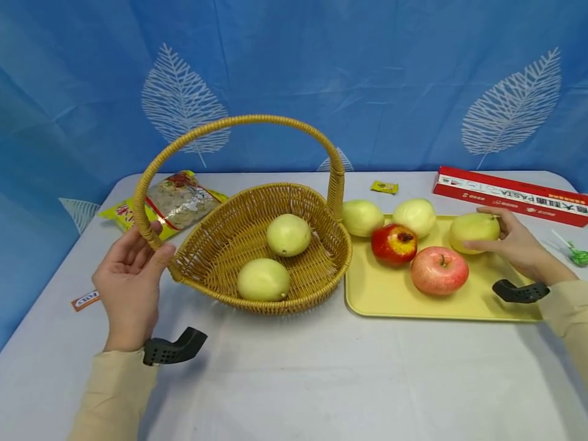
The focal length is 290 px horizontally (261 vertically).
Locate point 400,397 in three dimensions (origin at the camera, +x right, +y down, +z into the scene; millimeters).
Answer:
(136, 251, 356)

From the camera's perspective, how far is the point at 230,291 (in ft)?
1.519

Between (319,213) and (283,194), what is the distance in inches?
3.22

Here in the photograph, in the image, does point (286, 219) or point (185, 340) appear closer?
point (185, 340)

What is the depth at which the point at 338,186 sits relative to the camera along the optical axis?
392 millimetres

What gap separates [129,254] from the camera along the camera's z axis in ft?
1.144

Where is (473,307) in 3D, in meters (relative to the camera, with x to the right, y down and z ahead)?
(0.274, 0.148, 0.418)

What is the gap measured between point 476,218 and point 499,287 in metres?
0.120

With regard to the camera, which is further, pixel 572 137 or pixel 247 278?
pixel 572 137

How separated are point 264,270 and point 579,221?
58.5cm

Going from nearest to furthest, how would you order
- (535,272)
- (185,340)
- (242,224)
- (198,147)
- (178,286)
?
(185,340) < (535,272) < (178,286) < (242,224) < (198,147)

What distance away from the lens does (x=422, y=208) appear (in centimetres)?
47.3

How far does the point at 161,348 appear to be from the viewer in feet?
1.052

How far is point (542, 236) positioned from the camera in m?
0.497

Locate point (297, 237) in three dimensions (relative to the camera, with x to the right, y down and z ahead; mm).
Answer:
(6, 29, 456)

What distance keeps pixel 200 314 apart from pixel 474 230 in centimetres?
45.3

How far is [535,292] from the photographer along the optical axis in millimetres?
362

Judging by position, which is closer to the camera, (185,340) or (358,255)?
(185,340)

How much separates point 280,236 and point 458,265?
0.268 meters

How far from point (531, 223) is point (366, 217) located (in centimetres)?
33.4

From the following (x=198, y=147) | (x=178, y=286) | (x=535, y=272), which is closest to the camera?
(x=535, y=272)

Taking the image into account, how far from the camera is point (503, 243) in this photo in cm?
40.0

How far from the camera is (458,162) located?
2.060 feet
